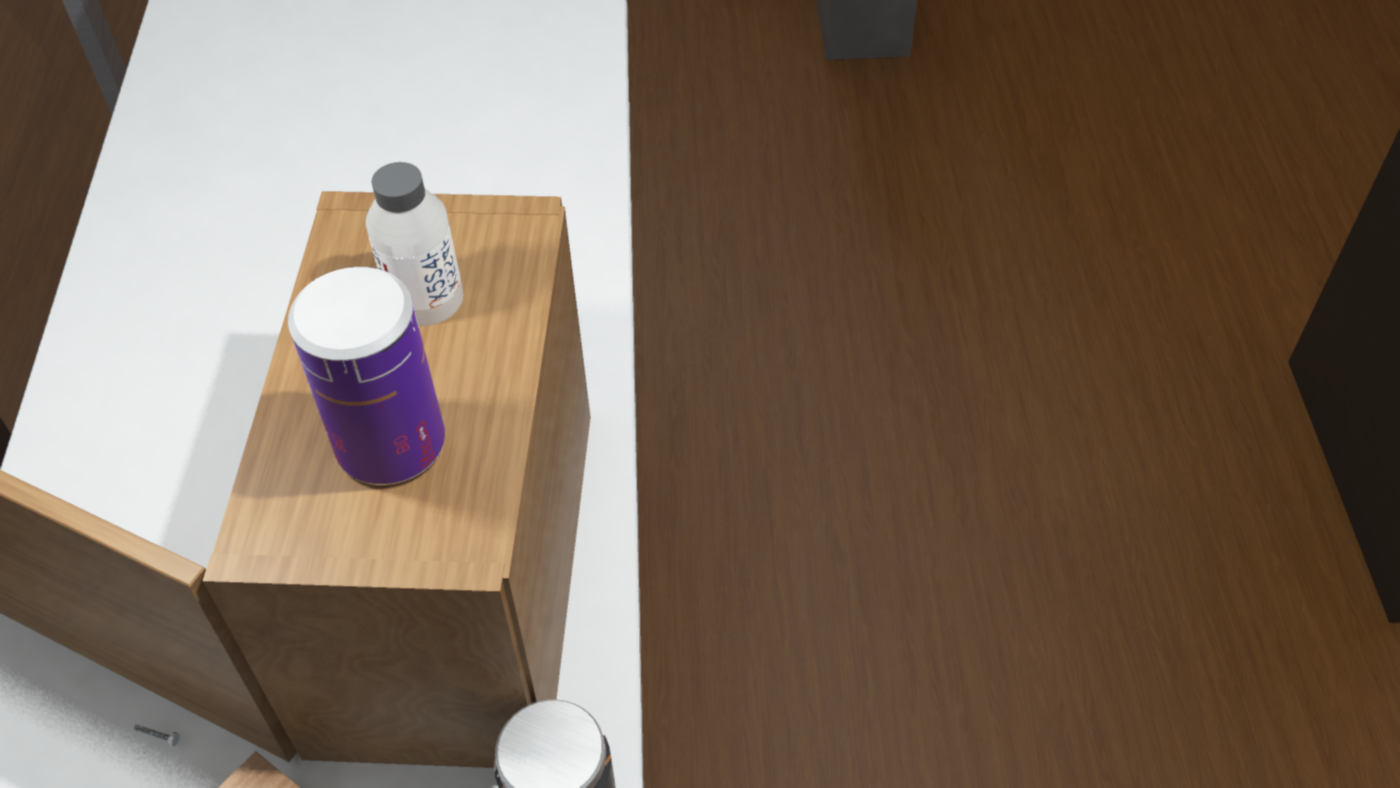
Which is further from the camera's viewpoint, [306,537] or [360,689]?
[360,689]

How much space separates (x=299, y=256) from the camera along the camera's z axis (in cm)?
128.9

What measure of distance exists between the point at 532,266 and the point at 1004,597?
52.76 inches

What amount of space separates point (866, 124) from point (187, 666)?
2059 mm

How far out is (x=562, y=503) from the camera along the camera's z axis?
1.016 metres

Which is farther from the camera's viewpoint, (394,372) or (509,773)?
(509,773)

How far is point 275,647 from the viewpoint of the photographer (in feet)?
2.829

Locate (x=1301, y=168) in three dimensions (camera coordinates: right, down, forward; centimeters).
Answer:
(111.2, -41.7, 266.2)

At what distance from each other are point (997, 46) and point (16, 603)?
2.326 metres

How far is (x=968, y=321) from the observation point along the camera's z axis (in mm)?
2442

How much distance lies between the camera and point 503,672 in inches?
34.37

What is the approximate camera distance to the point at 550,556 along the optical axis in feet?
3.164

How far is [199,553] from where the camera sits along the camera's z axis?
1.096 m

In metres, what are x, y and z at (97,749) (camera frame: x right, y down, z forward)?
(-0.417, 0.246, 0.998)

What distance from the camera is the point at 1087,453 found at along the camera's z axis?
2267mm

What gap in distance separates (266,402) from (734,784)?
47.85 inches

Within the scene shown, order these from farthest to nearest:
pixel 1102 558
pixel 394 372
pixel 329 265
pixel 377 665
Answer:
pixel 1102 558, pixel 329 265, pixel 377 665, pixel 394 372
